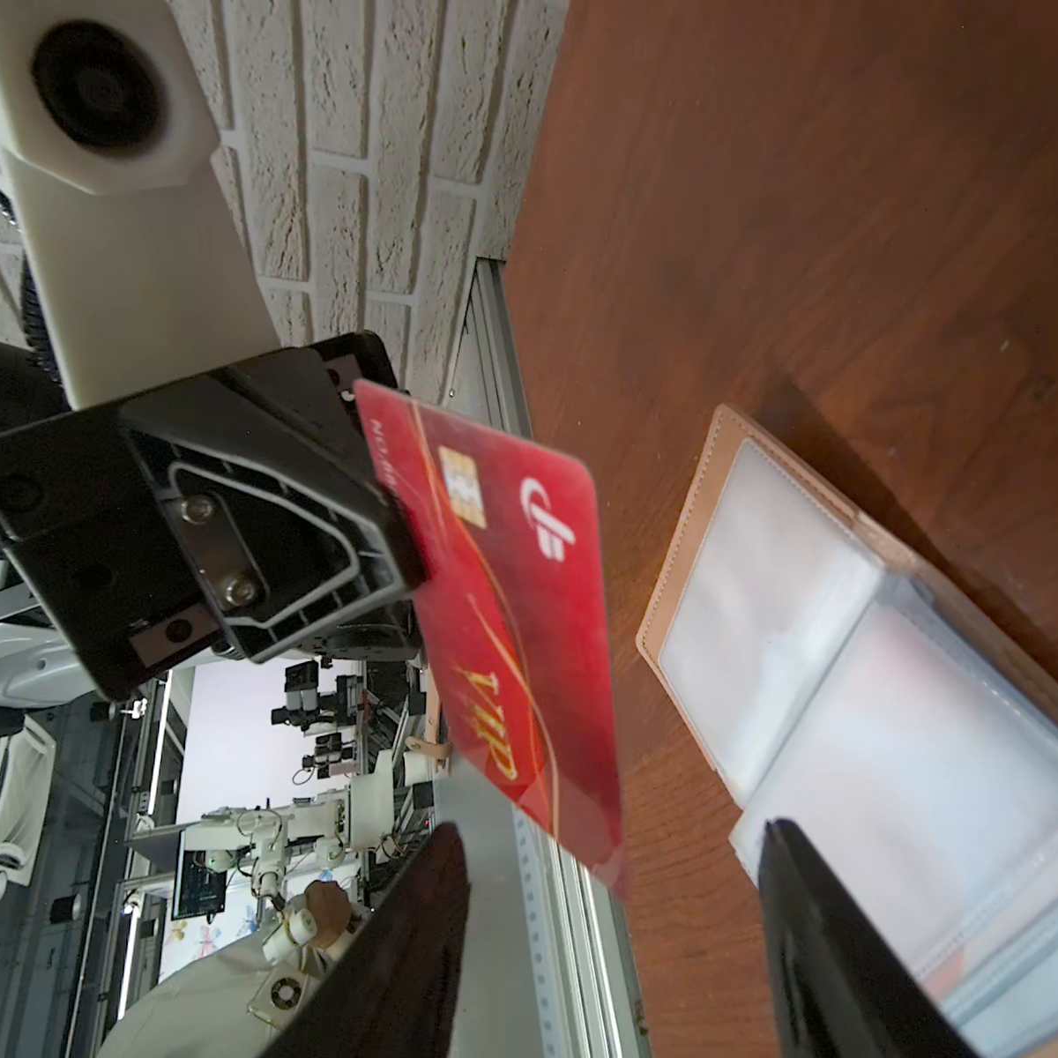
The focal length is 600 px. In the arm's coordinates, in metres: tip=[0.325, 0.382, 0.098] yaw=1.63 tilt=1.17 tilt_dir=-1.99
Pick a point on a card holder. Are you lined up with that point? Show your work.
Card holder: pixel (899, 732)
Where the gripper would land if lowered straight down: (952, 753)
Offset right in the image ≈ -0.014 m
Offset up in the image ≈ 0.000 m
Image right, in the arm's axes = (cos(yaw), sin(yaw)) = (cos(1.63), sin(1.63)) = (-0.059, 0.998)
Image up, in the arm's axes = (-sin(yaw), cos(yaw)) = (-0.998, -0.059)
Move = offset right * image right + offset up * image up = -0.014 * (-0.059, 0.998) + 0.000 * (-0.998, -0.059) = (0.001, -0.014) m
New position = tip + move = (0.325, 0.382) + (0.001, -0.014) = (0.326, 0.368) m
Length of the move = sqrt(0.001^2 + (-0.014)^2) = 0.014 m
Lined up (within 0.02 m)? 0.014 < 0.02, so yes
